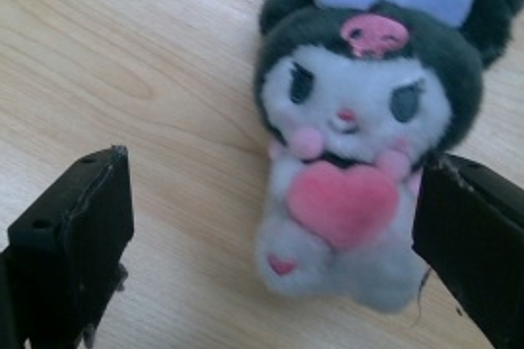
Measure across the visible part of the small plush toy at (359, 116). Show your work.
Actual span ~ 6.4 cm
Endpoints: (254, 87), (456, 143)
Span in the image = sqrt((456 - 254)**2 + (143 - 87)**2) = 210 px
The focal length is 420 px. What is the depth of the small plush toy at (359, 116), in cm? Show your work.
Depth = focal length * actual span / span in the image = 420 * 6.4 / 210 = 12.8 cm
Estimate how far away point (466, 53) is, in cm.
12.4
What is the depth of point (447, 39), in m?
0.124
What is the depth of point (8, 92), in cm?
17.1
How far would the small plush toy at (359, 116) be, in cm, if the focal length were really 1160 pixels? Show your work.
Depth = focal length * actual span / span in the image = 1160 * 6.4 / 210 = 35.4 cm
